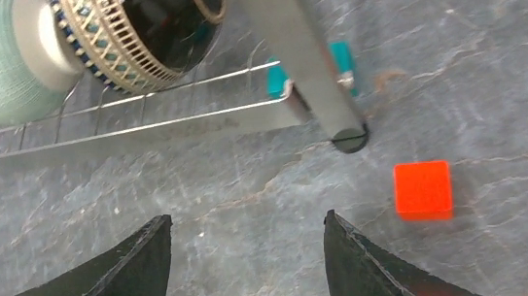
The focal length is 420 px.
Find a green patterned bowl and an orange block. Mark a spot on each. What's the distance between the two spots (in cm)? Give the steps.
Green patterned bowl: pixel (9, 67), depth ≈ 25.1 cm
Orange block: pixel (421, 179), depth ≈ 20.5 cm
Difference across the image ≈ 23.9 cm
Depth difference = 25.1 - 20.5 = 4.6 cm
Distance = √(difference across the image² + depth difference²) = √(23.9² + 4.6²) = 24.3 cm
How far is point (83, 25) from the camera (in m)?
0.196
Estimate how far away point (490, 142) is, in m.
0.219
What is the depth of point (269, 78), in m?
0.258
